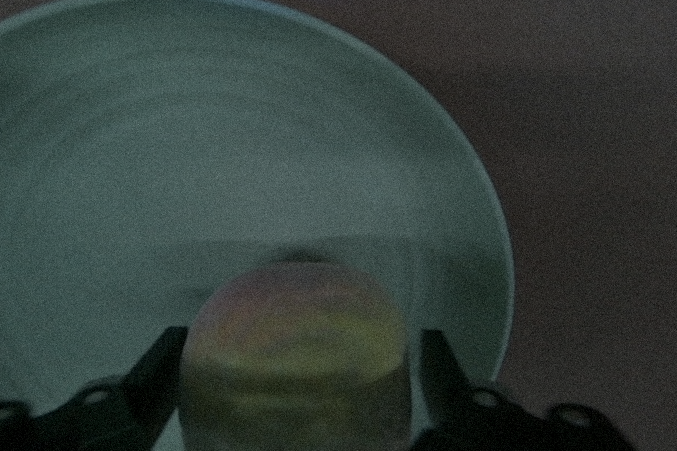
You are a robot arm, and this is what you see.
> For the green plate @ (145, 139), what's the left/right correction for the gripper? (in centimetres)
left: 5.8 cm
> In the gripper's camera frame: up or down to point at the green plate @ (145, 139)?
up
